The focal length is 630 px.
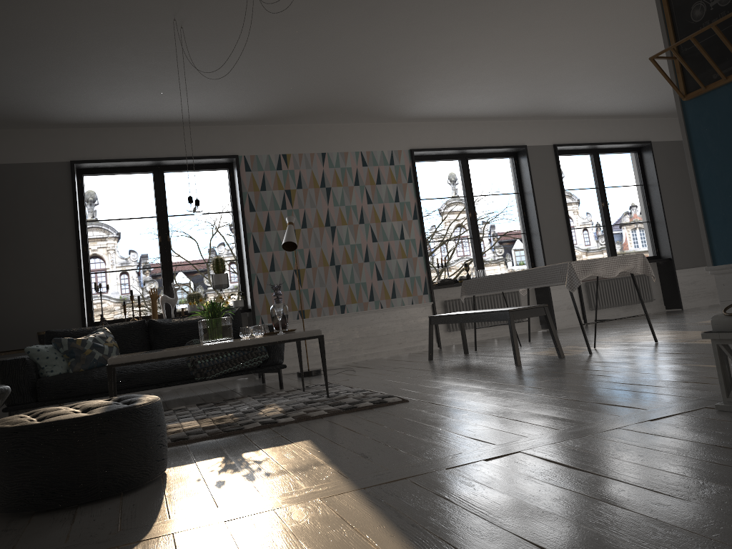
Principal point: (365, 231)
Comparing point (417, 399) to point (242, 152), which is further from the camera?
point (242, 152)

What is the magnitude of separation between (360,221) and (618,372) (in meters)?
4.40

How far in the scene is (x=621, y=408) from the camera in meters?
2.93

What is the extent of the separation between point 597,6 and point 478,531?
518 centimetres

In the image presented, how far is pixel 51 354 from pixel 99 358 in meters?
0.37

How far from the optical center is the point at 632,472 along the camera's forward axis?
6.45ft

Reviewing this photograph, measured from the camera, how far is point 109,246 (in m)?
35.9

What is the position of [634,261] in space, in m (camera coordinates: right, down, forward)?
(2.36, 0.26, 5.56)

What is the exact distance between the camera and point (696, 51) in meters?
3.00

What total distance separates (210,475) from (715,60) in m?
2.91

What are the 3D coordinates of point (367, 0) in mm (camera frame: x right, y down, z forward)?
(14, -1817, 4976)

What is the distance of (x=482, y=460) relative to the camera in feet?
7.64

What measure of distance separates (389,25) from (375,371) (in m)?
3.24

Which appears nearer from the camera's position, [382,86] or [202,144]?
[382,86]

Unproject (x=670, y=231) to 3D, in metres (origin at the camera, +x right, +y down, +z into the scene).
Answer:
(4.67, 0.00, 9.70)

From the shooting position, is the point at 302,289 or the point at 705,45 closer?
the point at 705,45

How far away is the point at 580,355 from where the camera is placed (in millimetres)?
5274

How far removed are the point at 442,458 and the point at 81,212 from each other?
5.90 m

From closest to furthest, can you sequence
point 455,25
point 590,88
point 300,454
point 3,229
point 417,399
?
point 300,454, point 417,399, point 455,25, point 3,229, point 590,88

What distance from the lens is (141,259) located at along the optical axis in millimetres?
36345

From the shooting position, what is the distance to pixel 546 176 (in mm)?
9081

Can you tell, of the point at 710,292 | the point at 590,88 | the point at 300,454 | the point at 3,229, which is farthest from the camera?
the point at 710,292

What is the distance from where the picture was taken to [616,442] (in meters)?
2.35
